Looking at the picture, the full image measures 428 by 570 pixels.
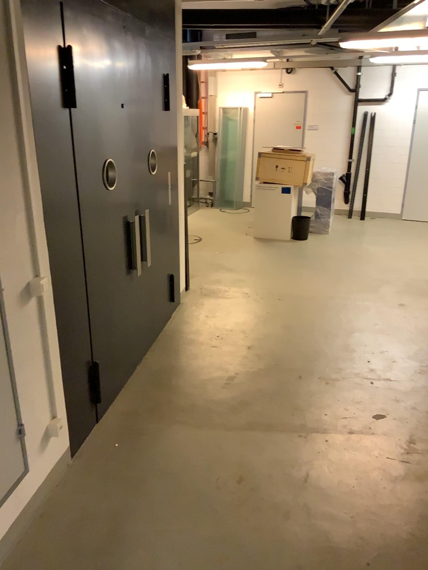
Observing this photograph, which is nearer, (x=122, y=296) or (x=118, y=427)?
(x=118, y=427)

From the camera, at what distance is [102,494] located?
8.19 ft

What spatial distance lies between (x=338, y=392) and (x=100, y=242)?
198cm

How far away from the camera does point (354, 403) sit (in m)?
3.31

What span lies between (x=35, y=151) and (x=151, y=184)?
181 centimetres

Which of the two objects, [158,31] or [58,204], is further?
[158,31]

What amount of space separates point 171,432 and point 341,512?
3.63ft

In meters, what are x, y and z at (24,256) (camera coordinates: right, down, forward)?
(-0.84, -0.10, 2.12)

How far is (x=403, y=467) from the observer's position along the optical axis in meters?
2.71

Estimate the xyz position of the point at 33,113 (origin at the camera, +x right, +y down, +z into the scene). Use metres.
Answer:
(-0.81, -0.75, 2.14)

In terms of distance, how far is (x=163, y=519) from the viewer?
2.35 meters

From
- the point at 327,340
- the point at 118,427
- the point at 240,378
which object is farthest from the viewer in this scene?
the point at 327,340

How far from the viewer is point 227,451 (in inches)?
111

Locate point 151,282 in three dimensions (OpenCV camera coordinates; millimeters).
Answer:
(-532, 35, 4117)

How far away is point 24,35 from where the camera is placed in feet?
6.67

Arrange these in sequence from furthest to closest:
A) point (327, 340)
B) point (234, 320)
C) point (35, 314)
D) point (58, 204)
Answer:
point (234, 320) → point (327, 340) → point (58, 204) → point (35, 314)

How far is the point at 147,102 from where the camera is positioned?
3707 millimetres

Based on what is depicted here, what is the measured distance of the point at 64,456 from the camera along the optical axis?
267 cm

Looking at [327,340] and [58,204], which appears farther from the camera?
[327,340]

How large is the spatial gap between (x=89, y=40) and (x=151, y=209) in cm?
160

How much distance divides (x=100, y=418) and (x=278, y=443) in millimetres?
1163

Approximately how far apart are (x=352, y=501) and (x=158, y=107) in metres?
3.17

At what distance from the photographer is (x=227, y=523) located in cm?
233
